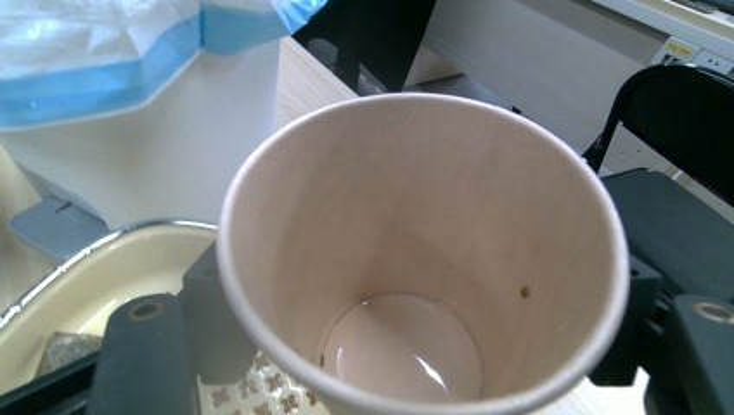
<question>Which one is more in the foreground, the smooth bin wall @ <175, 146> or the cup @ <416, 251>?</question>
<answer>the cup</answer>
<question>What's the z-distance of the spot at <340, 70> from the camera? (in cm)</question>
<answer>approximately 168.7 centimetres</answer>
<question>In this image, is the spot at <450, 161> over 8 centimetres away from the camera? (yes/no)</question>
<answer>yes</answer>
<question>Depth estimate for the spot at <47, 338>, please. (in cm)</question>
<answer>approximately 14.8 centimetres</answer>
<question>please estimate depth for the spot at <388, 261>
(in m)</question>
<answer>approximately 0.136 metres</answer>
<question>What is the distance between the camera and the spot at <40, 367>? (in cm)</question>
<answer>approximately 14.6 centimetres</answer>
